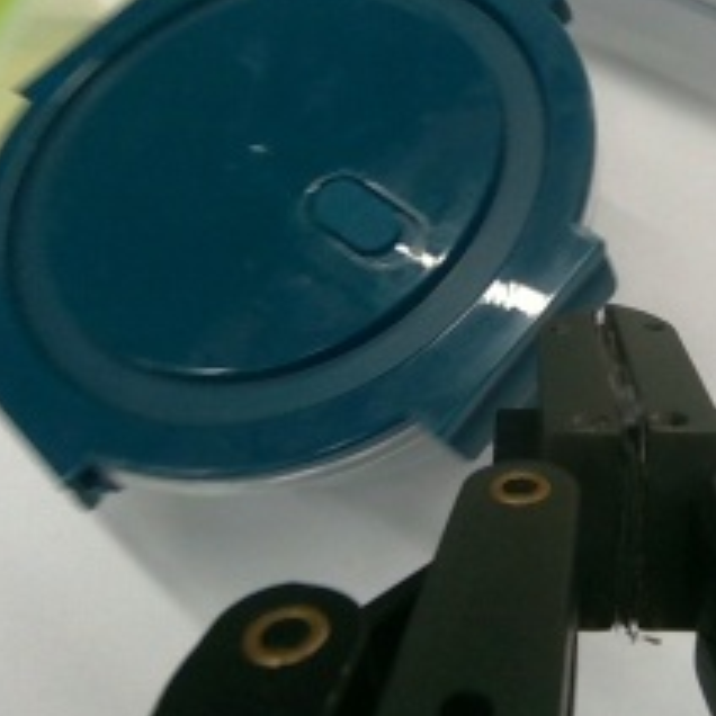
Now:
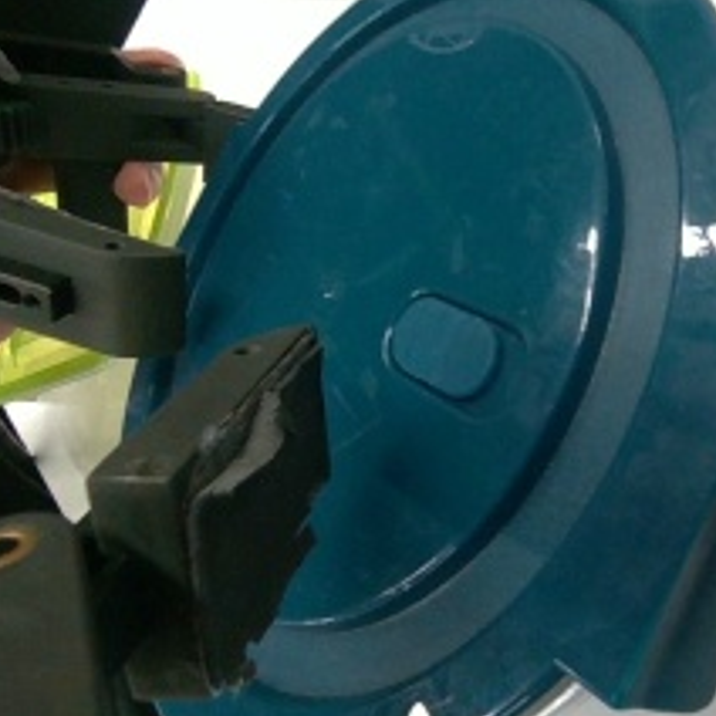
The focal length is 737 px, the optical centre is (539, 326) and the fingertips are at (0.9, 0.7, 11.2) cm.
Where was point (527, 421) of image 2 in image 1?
[412, 276]
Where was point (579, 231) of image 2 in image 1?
[473, 175]
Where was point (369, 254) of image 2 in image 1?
[298, 132]
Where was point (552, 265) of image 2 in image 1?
[450, 189]
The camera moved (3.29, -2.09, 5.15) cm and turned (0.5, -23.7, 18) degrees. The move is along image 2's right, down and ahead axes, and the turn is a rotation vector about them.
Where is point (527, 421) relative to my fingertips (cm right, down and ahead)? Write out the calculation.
In image 1: (412, 276)
Lens distortion: small
Corrected for the turn = (412, 276) rotated by (-0.5, 23.7, -18) degrees = (708, 276)
Parallax in x = 708 - 527 = 181 px
Pixels from centre = 708 - 539 = 169 px
Depth = (focal length * move right - pixels from centre * move ahead) / parallax = (737 * 3.29 - 169 * 5.15) / 181 = (2424.73 - 870.35) / 181 = 1554.38 / 181 = 8.6 cm
Right of the camera = (x - centre x) * depth / focal length = (527 - 539) * 8.6 / 737 = -0.1 cm
Down from the camera = (y - centre y) * depth / focal length = (421 - 326) * 8.6 / 737 = 1.1 cm
Offset = (right, down, depth) - fingertips = (-0.1, 1.1, 8.6) - (0.9, 0.7, 11.2) = (-1.0, 0.4, -2.6) cm
Between the fingers? maybe
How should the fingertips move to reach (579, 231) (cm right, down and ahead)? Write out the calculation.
In image 1: (473, 175)
Lens distortion: small
Corrected for the turn = (473, 175) rotated by (-0.5, 23.7, -18) degrees = (736, 156)
Parallax in x = 736 - 579 = 157 px
Pixels from centre = 736 - 539 = 197 px
Depth = (focal length * move right - pixels from centre * move ahead) / parallax = (737 * 3.29 - 197 * 5.15) / 157 = (2424.73 - 1014.55) / 157 = 1410.18 / 157 = 9.0 cm
Right of the camera = (x - centre x) * depth / focal length = (579 - 539) * 9.0 / 737 = 0.5 cm
Down from the camera = (y - centre y) * depth / focal length = (231 - 326) * 9.0 / 737 = -1.2 cm
Offset = (right, down, depth) - fingertips = (0.5, -1.2, 9.0) - (0.9, 0.7, 11.2) = (-0.4, -1.9, -2.2) cm
Between the fingers? no
